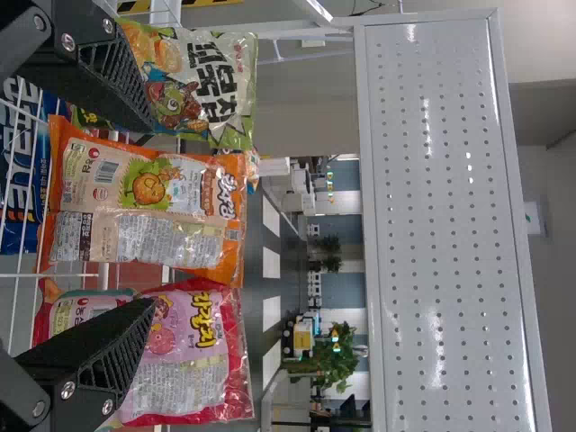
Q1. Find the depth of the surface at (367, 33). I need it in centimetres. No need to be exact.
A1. About 48 centimetres from the camera.

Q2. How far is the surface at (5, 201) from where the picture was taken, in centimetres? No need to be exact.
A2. The surface at (5, 201) sits about 38 centimetres away.

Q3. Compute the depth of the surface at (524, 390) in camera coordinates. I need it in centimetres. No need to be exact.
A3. Close to 38 centimetres.

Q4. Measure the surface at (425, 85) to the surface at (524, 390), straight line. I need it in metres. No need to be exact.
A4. They're about 0.38 metres apart.

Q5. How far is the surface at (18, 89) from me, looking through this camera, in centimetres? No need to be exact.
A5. About 39 centimetres from the camera.

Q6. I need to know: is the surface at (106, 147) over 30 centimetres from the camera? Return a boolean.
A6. true

